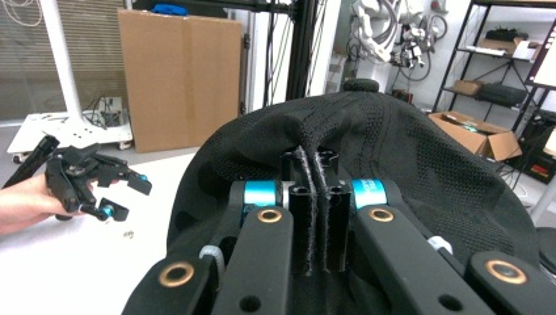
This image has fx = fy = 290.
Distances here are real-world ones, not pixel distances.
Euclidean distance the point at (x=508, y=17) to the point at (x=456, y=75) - 2.0 ft.
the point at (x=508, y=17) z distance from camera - 8.6 ft.
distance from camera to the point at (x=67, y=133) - 6.2 ft.
